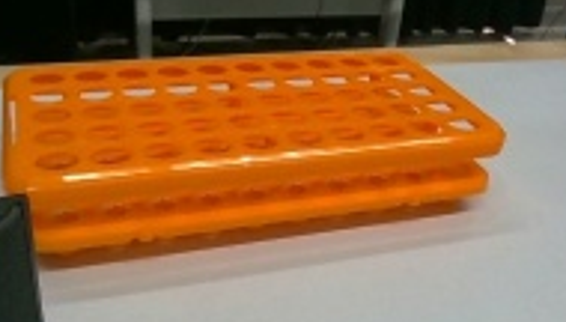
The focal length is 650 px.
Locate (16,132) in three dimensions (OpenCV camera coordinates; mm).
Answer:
(-121, -13, 294)

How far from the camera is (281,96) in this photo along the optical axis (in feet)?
1.160

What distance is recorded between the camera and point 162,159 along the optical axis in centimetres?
28.9

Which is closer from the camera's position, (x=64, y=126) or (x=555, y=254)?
(x=64, y=126)

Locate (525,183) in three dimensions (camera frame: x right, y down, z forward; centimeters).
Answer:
(14.7, 1.4, 38.8)

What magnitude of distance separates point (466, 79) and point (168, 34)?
1.835 metres

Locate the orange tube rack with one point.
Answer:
(245, 144)

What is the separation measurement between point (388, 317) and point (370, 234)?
0.200 feet

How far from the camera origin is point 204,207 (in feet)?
0.975

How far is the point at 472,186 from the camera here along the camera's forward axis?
0.342 m

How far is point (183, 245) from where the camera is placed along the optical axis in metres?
0.306

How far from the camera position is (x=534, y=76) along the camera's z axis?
0.557 meters

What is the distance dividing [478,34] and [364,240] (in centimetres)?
248.4

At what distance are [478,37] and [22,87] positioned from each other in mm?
2517

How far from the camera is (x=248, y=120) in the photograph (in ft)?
1.080

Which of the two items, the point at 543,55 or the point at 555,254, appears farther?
the point at 543,55

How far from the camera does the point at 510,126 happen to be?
0.459 metres

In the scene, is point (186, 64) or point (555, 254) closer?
point (555, 254)
